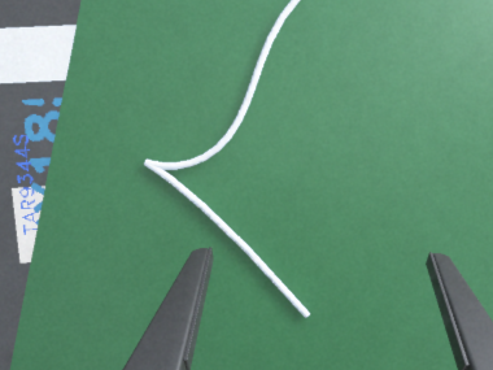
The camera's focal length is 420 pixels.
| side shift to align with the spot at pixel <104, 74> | 10.8 cm left |
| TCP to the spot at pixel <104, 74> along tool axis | 11.3 cm |
